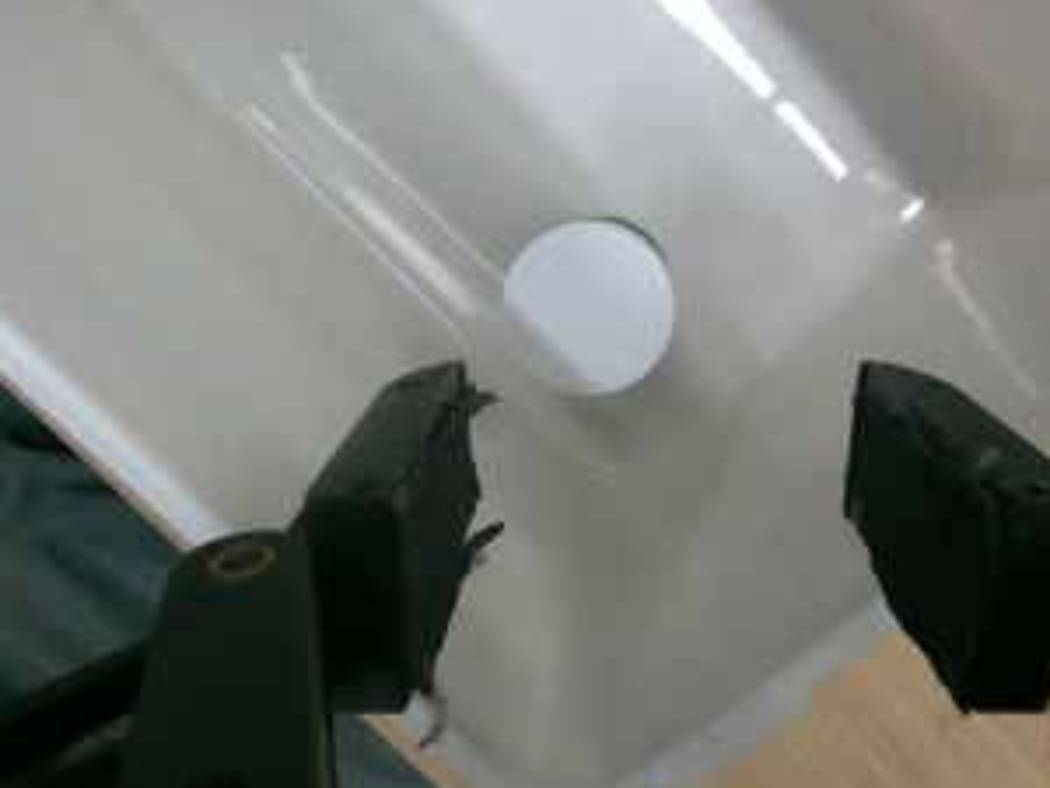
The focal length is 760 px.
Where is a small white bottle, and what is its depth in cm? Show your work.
Position in the image: (593, 302)
Opposite edges: (562, 224), (617, 390)
Apparent span = sqrt((617 - 562)**2 + (390 - 224)**2) = 175 px
True span ~ 4.0 cm
Distance from the camera = focal length * true span / apparent span = 760 * 4.0 / 175 = 17.4 cm
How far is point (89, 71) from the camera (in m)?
0.188
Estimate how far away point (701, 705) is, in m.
0.126
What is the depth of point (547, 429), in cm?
24.0
